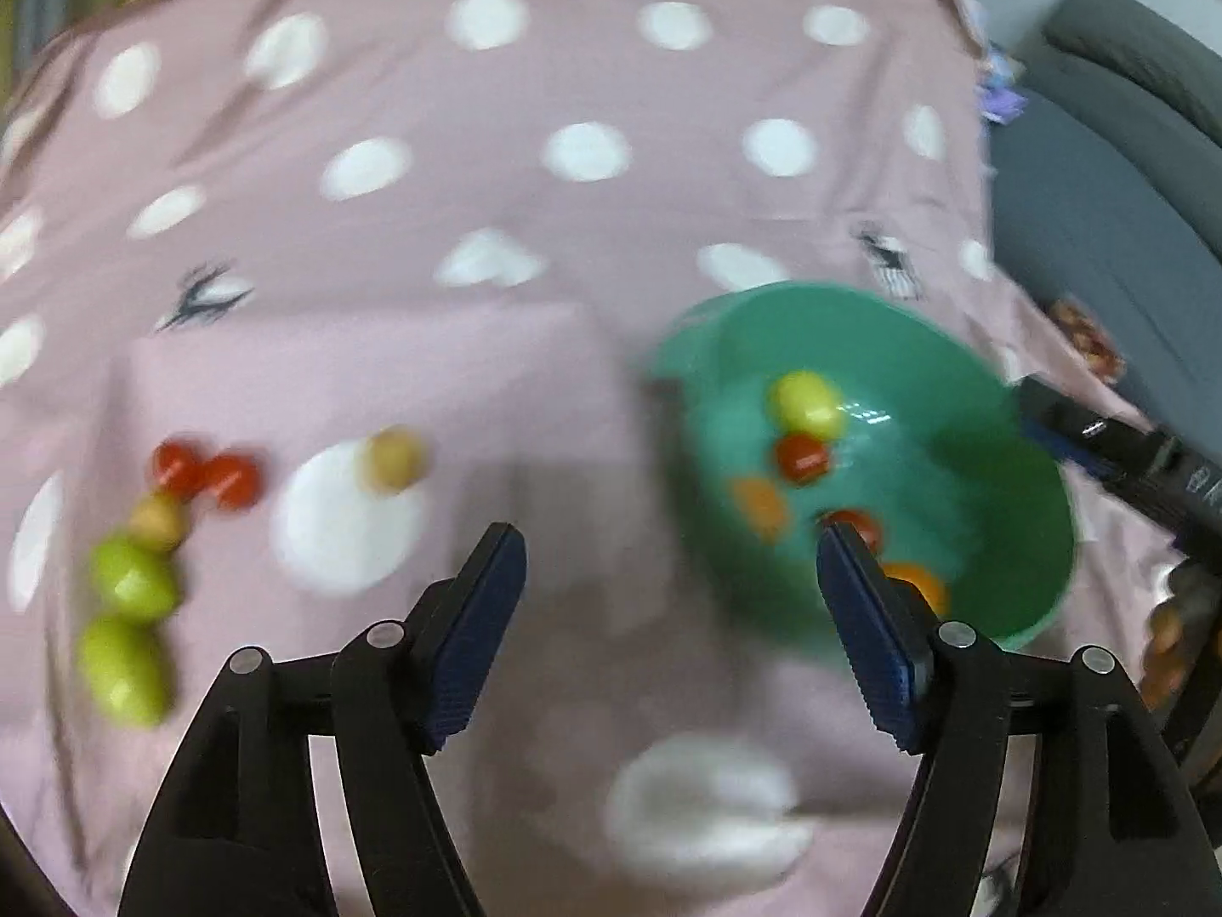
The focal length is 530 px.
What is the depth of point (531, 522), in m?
0.205
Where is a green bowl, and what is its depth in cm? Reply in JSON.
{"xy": [936, 458], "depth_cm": 29.7}
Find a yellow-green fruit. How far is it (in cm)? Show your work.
Position in the image: (804, 404)
Endpoints: (770, 395), (844, 412)
Size in pixels = √((844 - 770)² + (412 - 395)²) = 76 px
True size ≈ 4.4 cm
Depth = focal length × true size / size in pixels = 530 × 4.4 / 76 = 30.7 cm
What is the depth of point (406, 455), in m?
0.200
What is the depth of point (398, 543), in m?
0.190
